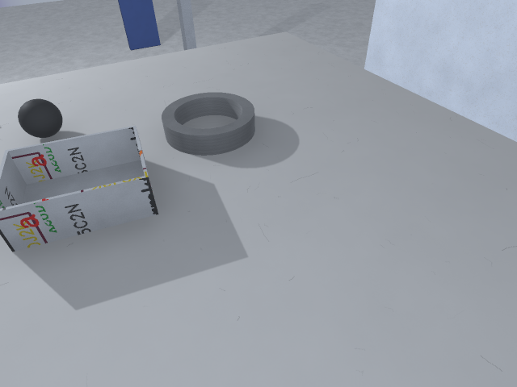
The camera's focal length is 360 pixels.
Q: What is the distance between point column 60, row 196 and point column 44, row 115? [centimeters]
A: 17
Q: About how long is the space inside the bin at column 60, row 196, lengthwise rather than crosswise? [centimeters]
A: 11
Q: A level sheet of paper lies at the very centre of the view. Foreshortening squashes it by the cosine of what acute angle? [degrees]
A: 50
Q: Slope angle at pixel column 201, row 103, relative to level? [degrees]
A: 90
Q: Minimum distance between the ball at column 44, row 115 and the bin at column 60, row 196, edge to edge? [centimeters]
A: 7
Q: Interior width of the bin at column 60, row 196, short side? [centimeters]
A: 8
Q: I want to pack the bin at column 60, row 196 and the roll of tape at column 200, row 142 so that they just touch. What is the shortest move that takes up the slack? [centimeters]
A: 3
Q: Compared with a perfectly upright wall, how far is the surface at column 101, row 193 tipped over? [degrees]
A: 0
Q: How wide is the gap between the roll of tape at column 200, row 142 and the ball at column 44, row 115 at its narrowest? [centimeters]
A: 11
